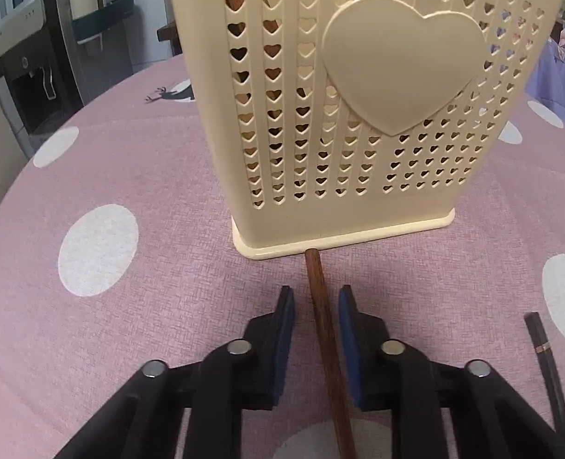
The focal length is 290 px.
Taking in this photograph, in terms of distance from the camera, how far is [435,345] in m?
0.111

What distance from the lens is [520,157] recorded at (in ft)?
0.627

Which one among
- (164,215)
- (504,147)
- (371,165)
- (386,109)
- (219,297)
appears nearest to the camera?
(386,109)

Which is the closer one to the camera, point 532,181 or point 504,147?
point 532,181

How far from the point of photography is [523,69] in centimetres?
6.5

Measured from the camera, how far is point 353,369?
0.078 meters

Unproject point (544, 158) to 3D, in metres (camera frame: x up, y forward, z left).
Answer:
(0.072, 0.191, -0.267)

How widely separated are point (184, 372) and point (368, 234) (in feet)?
0.362

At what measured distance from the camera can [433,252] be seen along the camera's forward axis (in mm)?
141

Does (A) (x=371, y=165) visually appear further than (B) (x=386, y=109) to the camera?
Yes

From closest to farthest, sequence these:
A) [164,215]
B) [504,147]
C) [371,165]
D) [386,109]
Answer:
[386,109]
[371,165]
[164,215]
[504,147]

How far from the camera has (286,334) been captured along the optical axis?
0.096 m

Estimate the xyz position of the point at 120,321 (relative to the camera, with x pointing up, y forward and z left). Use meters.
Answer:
(-0.048, 0.126, 0.086)

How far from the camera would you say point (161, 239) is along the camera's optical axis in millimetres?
156

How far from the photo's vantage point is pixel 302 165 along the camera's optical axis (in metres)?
0.103

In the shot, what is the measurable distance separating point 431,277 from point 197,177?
0.157 meters

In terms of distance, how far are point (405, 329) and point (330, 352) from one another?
0.037 meters

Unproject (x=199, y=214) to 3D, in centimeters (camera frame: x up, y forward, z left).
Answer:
(0.8, 16.5, 5.0)

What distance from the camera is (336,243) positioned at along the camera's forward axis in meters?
0.144

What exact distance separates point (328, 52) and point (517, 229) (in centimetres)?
17.4

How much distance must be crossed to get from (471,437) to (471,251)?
121mm

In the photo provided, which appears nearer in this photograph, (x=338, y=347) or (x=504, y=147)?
(x=338, y=347)

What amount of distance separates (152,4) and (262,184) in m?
0.814
